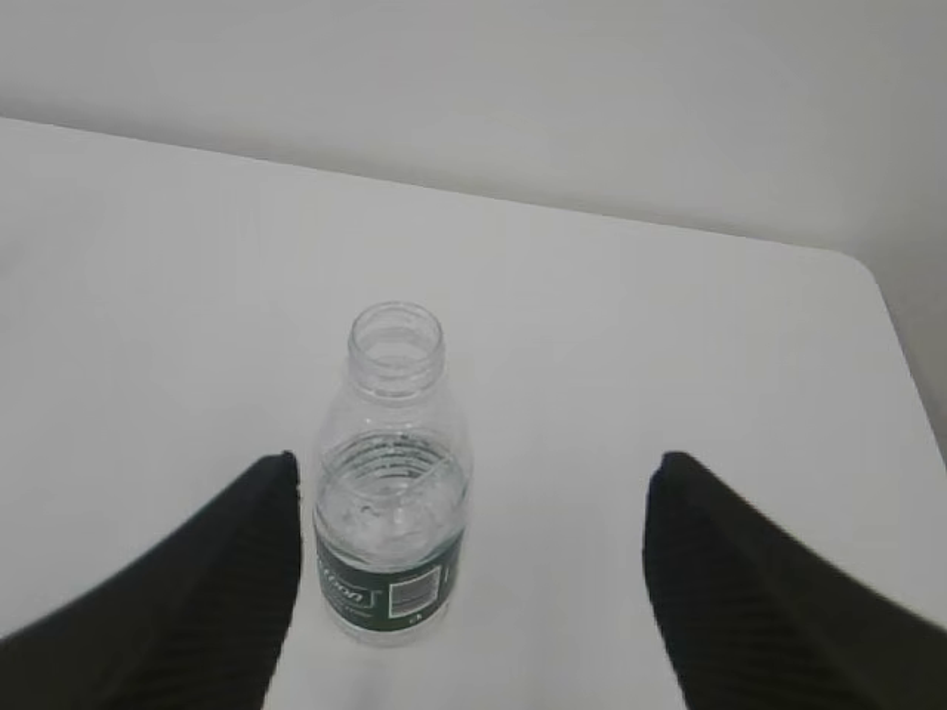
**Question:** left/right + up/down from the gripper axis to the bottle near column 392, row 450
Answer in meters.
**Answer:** It's 0.025 meters left and 0.068 meters down.

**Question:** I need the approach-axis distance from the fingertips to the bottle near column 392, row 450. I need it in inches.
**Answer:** 4.4 inches in the pointing direction.

